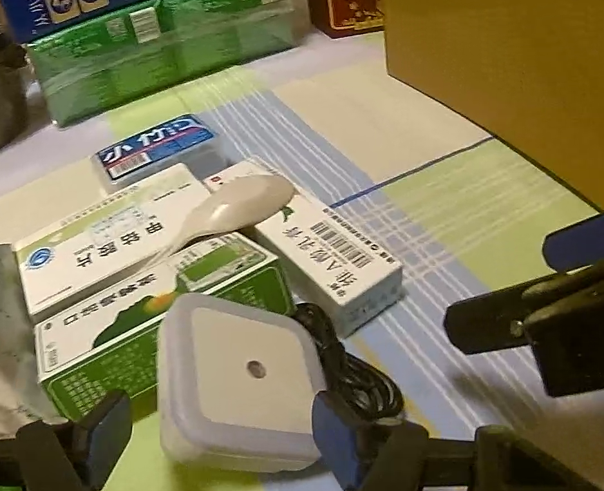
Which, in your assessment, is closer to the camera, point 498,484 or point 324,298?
point 498,484

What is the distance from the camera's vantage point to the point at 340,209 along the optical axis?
0.289 meters

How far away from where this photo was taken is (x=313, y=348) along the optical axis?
0.192m

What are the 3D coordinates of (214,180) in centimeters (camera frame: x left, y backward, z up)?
(5.1, -27.6, 3.9)

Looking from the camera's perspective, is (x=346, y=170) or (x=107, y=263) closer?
(x=107, y=263)

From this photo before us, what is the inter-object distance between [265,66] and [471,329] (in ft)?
1.270

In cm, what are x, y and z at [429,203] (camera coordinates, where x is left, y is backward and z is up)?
(-7.8, -28.8, 2.6)

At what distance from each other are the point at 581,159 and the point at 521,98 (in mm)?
58

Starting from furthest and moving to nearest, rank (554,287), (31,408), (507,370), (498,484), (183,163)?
(183,163), (507,370), (31,408), (554,287), (498,484)

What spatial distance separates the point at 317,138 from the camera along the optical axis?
351 millimetres

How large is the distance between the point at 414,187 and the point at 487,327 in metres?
0.175

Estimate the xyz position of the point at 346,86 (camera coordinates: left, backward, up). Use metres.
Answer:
(-0.043, -0.412, 0.141)

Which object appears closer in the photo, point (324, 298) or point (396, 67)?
point (324, 298)

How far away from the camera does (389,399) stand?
17.9 centimetres

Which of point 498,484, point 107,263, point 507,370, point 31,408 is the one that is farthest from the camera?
point 107,263

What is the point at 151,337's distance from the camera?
0.183 meters

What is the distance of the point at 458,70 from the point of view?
0.339 m

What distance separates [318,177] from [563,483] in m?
0.261

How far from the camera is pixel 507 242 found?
25.8cm

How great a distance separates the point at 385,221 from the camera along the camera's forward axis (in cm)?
27.9

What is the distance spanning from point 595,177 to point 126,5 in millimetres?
403

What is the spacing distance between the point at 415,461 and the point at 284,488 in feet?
0.339

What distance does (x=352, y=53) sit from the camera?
0.470 m
